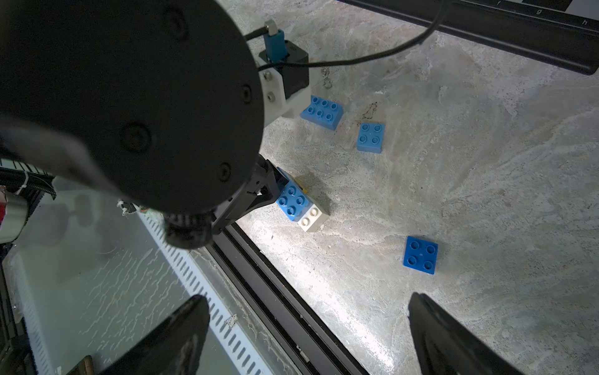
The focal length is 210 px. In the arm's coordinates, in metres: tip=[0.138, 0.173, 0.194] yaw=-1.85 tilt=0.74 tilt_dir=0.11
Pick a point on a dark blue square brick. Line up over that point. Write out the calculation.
Dark blue square brick: pixel (420, 255)
Spot straight below the gripper: (354, 259)
Error right in the picture ≈ 0.075 m
Error up in the picture ≈ 0.009 m
Picture right, in the arm's axes = (cos(yaw), sin(yaw)) = (cos(-1.85), sin(-1.85)) = (-0.276, -0.961)
Picture up, in the arm's axes = (-sin(yaw), cos(yaw)) = (0.961, -0.276)
Move = error right * picture right + error up * picture up = 0.075 * (-0.276, -0.961) + 0.009 * (0.961, -0.276) = (-0.012, -0.075) m
Goal = tip + move = (0.138, 0.173) + (-0.012, -0.075) = (0.126, 0.098) m
Length of the move = sqrt((-0.012)^2 + (-0.075)^2) = 0.076 m
Lined up before the move (within 0.02 m)? 0.076 >= 0.02, so no
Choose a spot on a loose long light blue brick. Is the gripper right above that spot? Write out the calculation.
Loose long light blue brick: pixel (322, 112)
Spot straight below the gripper: (354, 259)
Error right in the picture ≈ -0.034 m
Error up in the picture ≈ 0.188 m
Picture right, in the arm's axes = (cos(yaw), sin(yaw)) = (cos(-1.85), sin(-1.85)) = (-0.276, -0.961)
Picture up, in the arm's axes = (-sin(yaw), cos(yaw)) = (0.961, -0.276)
Move = error right * picture right + error up * picture up = -0.034 * (-0.276, -0.961) + 0.188 * (0.961, -0.276) = (0.190, -0.019) m
Goal = tip + move = (0.138, 0.173) + (0.190, -0.019) = (0.328, 0.154) m
Length of the move = sqrt(0.190^2 + (-0.019)^2) = 0.191 m
Lined up (within 0.02 m)? 0.191 >= 0.02, so no
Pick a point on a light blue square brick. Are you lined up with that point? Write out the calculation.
Light blue square brick: pixel (372, 137)
Spot straight below the gripper: (354, 259)
Error right in the picture ≈ 0.031 m
Error up in the picture ≈ 0.144 m
Picture right, in the arm's axes = (cos(yaw), sin(yaw)) = (cos(-1.85), sin(-1.85)) = (-0.276, -0.961)
Picture up, in the arm's axes = (-sin(yaw), cos(yaw)) = (0.961, -0.276)
Move = error right * picture right + error up * picture up = 0.031 * (-0.276, -0.961) + 0.144 * (0.961, -0.276) = (0.130, -0.070) m
Goal = tip + move = (0.138, 0.173) + (0.130, -0.070) = (0.268, 0.103) m
Length of the move = sqrt(0.130^2 + (-0.070)^2) = 0.148 m
Lined up (within 0.02 m)? 0.148 >= 0.02, so no
